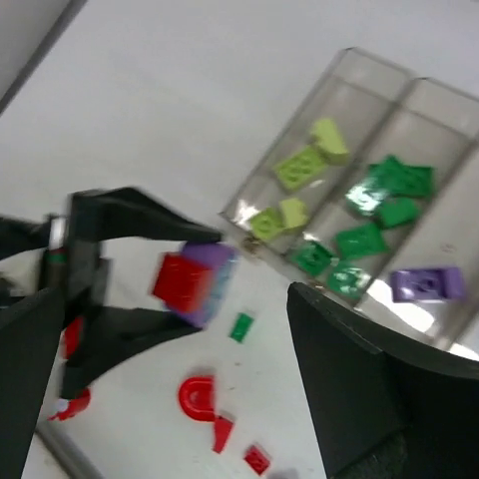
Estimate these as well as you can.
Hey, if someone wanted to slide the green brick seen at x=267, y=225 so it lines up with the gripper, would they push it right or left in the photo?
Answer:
Left
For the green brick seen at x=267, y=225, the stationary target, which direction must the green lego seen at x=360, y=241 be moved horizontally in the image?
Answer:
Left
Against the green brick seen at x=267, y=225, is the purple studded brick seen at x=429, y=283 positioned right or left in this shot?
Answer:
Right
